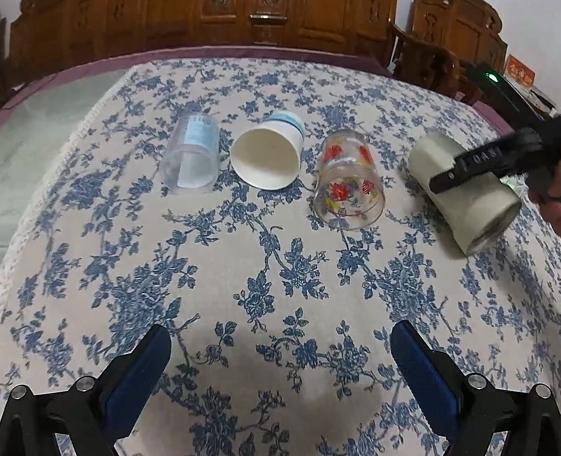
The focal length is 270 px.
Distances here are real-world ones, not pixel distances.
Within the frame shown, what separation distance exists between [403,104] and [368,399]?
0.567 meters

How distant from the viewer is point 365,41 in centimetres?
105.0

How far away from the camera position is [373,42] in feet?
3.453

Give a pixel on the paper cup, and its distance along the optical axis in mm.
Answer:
(269, 154), 264 mm

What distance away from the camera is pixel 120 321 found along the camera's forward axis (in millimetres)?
181

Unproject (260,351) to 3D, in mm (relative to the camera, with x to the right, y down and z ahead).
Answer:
(-14, 89, 184)

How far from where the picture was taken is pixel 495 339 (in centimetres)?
20.3

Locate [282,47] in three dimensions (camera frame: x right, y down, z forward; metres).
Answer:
(0.009, -0.831, 1.058)

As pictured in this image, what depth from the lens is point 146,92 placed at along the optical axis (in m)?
0.421

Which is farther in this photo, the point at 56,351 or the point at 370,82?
the point at 370,82

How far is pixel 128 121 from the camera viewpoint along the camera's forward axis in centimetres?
35.6

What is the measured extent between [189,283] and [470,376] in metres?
0.202

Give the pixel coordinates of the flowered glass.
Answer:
[349,181]

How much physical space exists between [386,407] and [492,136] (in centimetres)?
74.7

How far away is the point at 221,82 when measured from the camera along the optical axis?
46.1 centimetres

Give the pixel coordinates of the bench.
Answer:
(326, 0)

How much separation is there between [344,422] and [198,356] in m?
0.116

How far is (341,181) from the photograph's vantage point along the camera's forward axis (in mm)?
277

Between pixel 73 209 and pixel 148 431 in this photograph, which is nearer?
pixel 148 431

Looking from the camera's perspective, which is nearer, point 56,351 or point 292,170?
point 56,351
